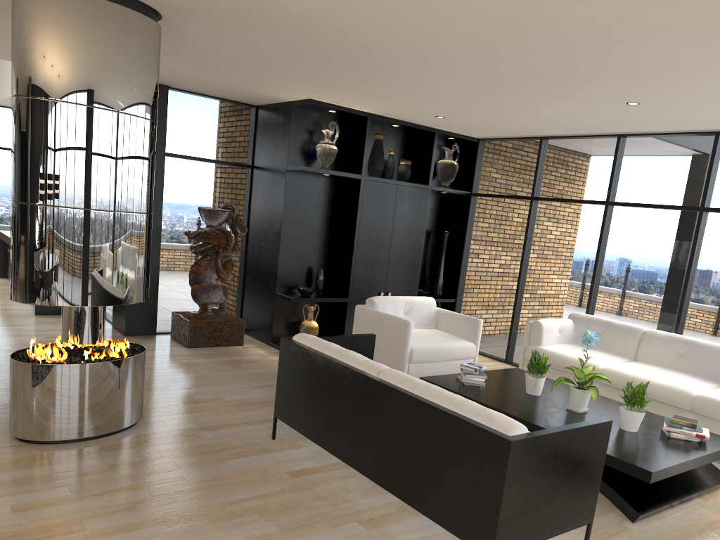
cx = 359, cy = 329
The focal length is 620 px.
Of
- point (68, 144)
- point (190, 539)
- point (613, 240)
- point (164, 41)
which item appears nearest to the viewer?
point (190, 539)

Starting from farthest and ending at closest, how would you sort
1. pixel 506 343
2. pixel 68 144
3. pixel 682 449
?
pixel 506 343, pixel 682 449, pixel 68 144

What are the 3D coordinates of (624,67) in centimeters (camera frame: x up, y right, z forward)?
(167, 168, 395)

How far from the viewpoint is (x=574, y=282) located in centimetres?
701

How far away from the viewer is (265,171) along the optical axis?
7.22 metres

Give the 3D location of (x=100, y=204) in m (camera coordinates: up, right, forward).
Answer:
(0.76, -1.57, 3.75)

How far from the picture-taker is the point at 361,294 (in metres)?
7.40

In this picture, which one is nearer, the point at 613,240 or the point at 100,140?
the point at 100,140

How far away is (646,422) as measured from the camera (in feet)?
15.2

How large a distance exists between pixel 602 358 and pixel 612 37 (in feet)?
10.9

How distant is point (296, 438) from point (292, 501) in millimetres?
978

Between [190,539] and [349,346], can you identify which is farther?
[349,346]

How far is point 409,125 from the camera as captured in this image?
7283 mm

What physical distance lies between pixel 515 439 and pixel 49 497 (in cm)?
242

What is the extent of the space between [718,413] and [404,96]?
3.81m

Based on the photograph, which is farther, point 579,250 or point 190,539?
point 579,250

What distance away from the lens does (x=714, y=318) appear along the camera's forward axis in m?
5.83

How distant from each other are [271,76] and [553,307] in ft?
13.2

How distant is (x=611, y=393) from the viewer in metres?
5.64

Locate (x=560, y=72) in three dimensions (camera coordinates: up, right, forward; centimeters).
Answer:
(176, 137, 425)

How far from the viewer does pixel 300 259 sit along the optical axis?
23.6 feet

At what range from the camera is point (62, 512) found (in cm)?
315

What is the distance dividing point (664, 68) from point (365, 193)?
12.2ft
